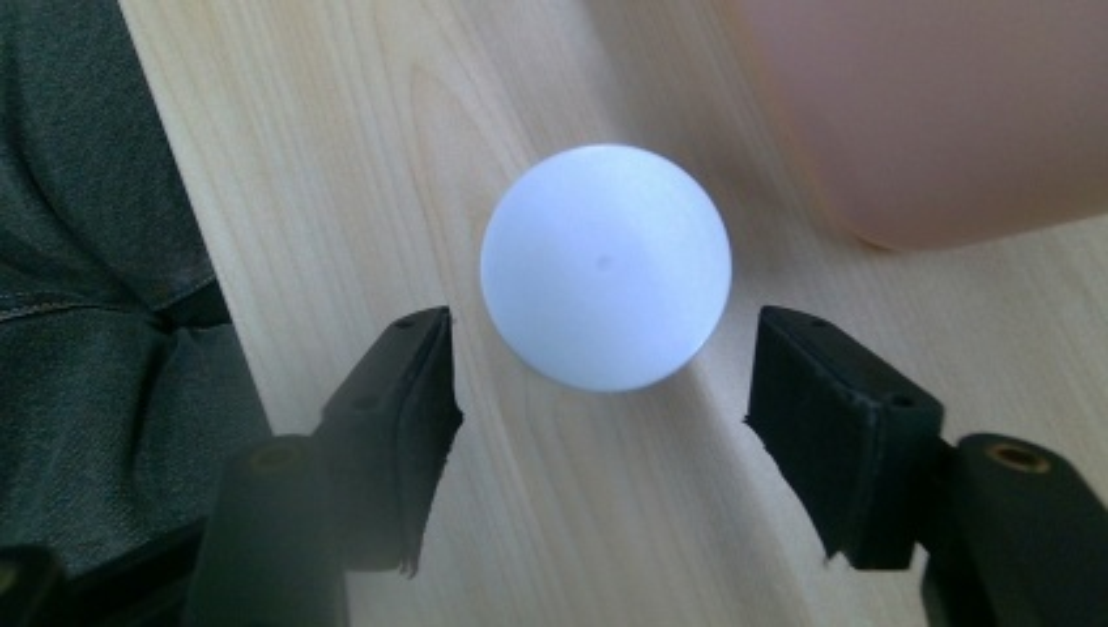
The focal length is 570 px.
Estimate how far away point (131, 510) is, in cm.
20.8
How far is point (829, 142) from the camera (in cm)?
13.1
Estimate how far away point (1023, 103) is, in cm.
8.3
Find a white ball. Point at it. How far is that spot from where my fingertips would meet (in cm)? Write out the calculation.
Where the fingertips would meet: pixel (598, 346), depth: about 11.2 cm
White ball: pixel (604, 252), depth: about 9.0 cm
Ahead = object depth - fingertip depth = 9.0 - 11.2 = -2.2 cm
Right of the fingertips: about -0.1 cm
Down from the fingertips: about -1.6 cm
Total distance = sqrt(ahead^2 + right^2 + down^2) = sqrt((-2.2)^2 + (-0.1)^2 + (-1.6)^2) = 2.7 cm
